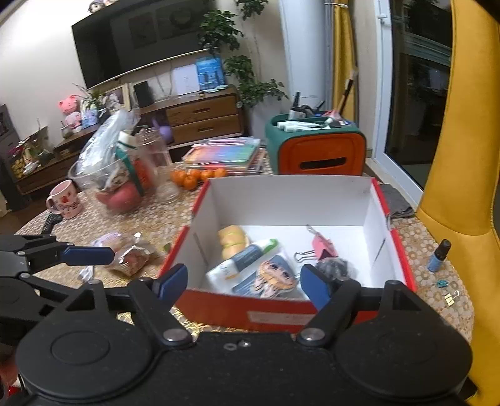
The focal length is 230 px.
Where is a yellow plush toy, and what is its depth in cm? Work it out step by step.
Location: (233, 240)
Opposite edges: (221, 245), (245, 235)
Apparent size = √((245 − 221)² + (245 − 235)²) = 26 px
Actual size ≈ 4.1 cm
Distance from the camera = focal length × actual size / apparent size = 230 × 4.1 / 26 = 36.3 cm
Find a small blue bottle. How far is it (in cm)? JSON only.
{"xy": [439, 256], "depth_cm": 26.8}
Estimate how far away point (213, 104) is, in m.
1.485
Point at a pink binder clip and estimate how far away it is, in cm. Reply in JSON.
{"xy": [323, 248], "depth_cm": 32.9}
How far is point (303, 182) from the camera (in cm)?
36.2
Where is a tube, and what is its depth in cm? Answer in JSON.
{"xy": [244, 259], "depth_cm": 30.5}
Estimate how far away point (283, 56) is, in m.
1.435
